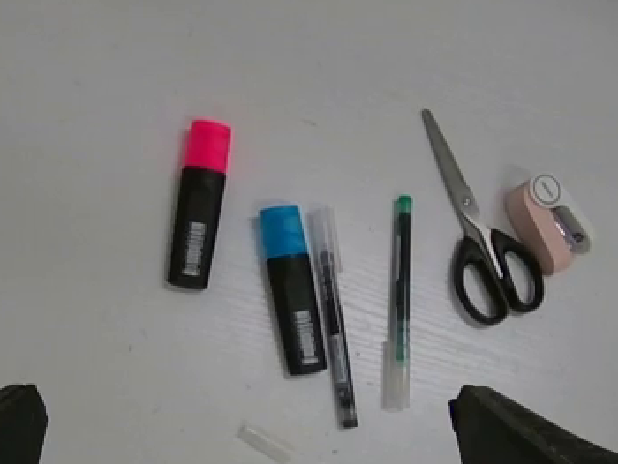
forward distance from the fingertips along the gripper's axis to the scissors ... 10 inches
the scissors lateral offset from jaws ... 6 inches right
